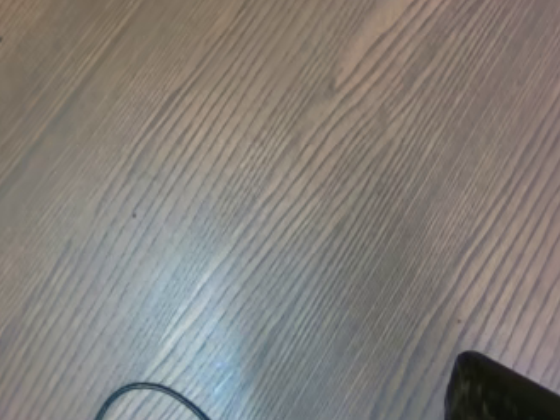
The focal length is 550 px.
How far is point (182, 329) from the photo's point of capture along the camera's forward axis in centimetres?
46.3

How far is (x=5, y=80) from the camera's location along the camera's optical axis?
51.1cm

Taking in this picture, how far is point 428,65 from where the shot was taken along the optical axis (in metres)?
0.519

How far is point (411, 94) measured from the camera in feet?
1.680

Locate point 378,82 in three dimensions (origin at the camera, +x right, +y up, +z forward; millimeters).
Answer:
(87, 116, 515)

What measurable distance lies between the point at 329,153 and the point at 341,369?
0.591 feet

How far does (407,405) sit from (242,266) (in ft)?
0.541

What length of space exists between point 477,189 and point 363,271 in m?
0.118

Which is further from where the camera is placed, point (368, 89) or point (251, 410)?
point (368, 89)

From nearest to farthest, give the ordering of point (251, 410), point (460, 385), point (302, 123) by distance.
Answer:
point (460, 385) < point (251, 410) < point (302, 123)

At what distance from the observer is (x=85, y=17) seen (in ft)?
1.728

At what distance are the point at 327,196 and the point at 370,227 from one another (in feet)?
0.141

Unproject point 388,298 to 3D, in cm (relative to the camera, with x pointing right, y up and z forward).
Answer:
(8.5, -7.1, 47.3)

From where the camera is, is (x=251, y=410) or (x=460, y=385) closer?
(x=460, y=385)

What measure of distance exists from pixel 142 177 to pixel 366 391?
25.8 cm

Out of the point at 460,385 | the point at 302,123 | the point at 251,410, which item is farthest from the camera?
the point at 302,123

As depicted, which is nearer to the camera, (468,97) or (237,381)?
(237,381)

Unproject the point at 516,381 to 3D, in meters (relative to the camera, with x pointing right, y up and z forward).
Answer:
(0.033, -0.024, 0.088)

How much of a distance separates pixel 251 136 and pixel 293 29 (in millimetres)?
115

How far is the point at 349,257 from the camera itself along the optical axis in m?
0.480

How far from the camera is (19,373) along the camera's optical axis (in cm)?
45.1

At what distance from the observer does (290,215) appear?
48.7 cm

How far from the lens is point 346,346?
46.4cm
